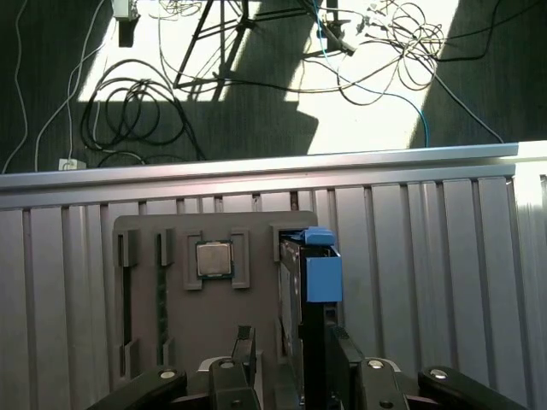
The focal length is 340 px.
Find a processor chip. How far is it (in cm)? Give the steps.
Location: (214, 259)
Endpoints: (214, 241), (214, 277)
Size in the image = 277 − 241 = 36 px
True size ≈ 3.5 cm
Distance = focal length × true size ÷ size in the image = 340 × 3.5 ÷ 36 = 33.1 cm
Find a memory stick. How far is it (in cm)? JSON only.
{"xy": [161, 300], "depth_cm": 32.6}
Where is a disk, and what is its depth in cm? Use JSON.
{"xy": [302, 282], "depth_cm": 20.1}
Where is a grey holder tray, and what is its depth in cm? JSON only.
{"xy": [145, 282], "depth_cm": 34.0}
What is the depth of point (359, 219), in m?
0.361
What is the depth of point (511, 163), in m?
0.369
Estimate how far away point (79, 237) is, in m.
0.348
